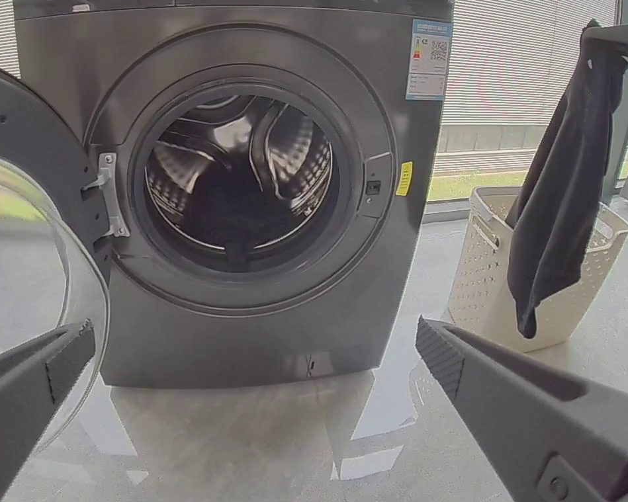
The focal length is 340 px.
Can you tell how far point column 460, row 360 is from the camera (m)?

0.097 metres

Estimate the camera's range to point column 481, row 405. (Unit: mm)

88 millimetres

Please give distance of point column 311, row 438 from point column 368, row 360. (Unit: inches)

7.9 inches

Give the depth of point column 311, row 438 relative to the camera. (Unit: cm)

66.7 centimetres

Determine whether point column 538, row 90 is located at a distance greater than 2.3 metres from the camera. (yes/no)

no

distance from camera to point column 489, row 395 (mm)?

84 millimetres

